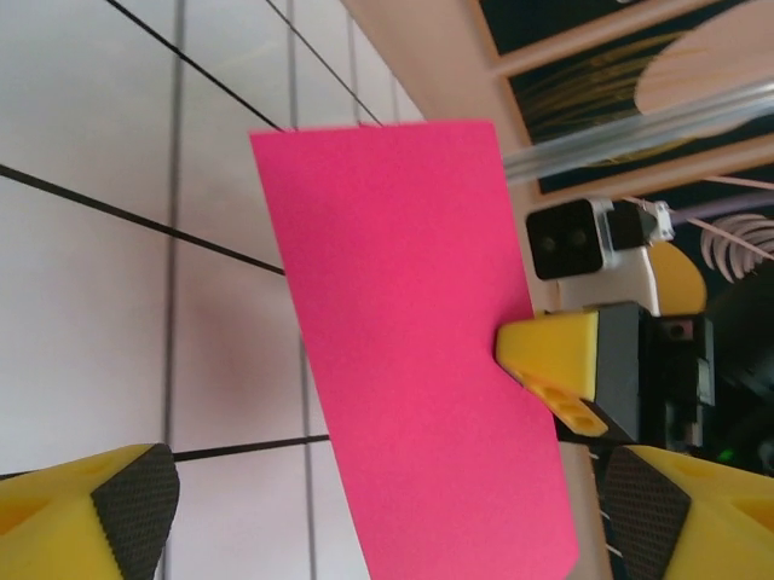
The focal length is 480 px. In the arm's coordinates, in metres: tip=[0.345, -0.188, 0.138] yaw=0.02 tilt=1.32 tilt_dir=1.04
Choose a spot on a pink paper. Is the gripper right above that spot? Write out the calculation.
Pink paper: at (393, 222)
Going straight down, the gripper lands at: (4, 496)
Offset right in the picture ~ 0.030 m
Offset up in the picture ~ 0.084 m
Picture right, in the arm's axes = (cos(yaw), sin(yaw)) = (cos(0.02), sin(0.02)) = (1.000, 0.020)
Picture up, in the arm's axes = (-sin(yaw), cos(yaw)) = (-0.020, 1.000)
Move = offset right * picture right + offset up * picture up = 0.030 * (1.000, 0.020) + 0.084 * (-0.020, 1.000) = (0.028, 0.085) m
Goal = tip + move = (0.345, -0.188) + (0.028, 0.085) = (0.373, -0.103) m
Distance to move = sqrt(0.028**2 + 0.085**2) = 0.089 m
Lined up (within 0.02 m)? 0.089 >= 0.02, so no
